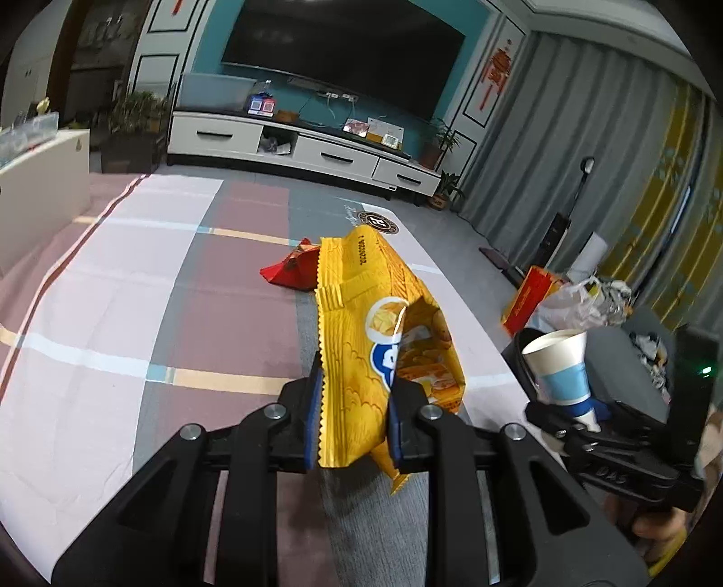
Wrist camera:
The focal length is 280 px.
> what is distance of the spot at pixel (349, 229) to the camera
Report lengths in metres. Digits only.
0.44
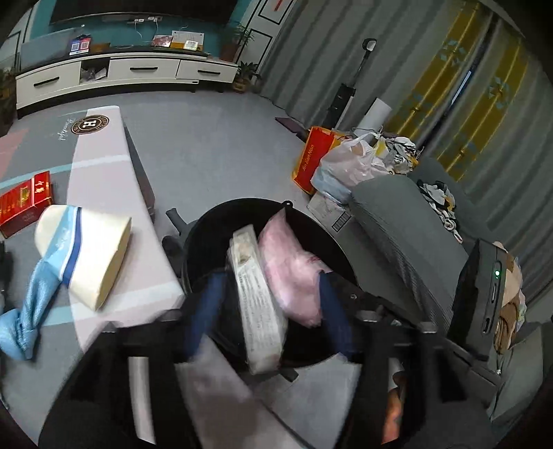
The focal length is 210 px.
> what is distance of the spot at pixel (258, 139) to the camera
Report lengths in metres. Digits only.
1.41
